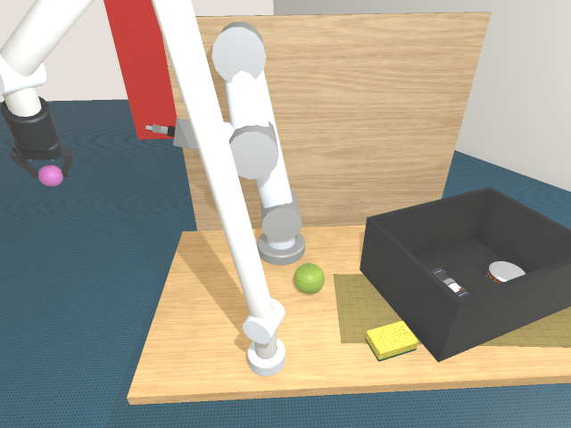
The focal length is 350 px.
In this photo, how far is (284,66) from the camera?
1062 millimetres

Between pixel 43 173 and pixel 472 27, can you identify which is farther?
pixel 472 27

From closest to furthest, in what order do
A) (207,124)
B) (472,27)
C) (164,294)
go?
1. (207,124)
2. (164,294)
3. (472,27)

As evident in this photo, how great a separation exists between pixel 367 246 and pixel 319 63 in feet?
1.868

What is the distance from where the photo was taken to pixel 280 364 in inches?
27.36

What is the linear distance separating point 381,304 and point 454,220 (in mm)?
336

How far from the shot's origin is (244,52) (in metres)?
0.680

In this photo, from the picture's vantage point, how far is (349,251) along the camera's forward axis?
1.017 metres

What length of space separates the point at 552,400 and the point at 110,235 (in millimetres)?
2401

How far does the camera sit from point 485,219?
1007mm

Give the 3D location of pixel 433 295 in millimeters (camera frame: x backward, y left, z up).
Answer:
(-690, -288, -159)

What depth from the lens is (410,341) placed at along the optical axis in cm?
72.7

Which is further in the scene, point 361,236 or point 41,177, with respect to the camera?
point 361,236

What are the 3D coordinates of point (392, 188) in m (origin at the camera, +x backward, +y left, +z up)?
(-1.311, -0.395, 0.094)

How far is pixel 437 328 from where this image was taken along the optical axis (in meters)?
0.698

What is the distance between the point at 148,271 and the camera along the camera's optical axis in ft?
6.506

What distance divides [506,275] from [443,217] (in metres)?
0.203
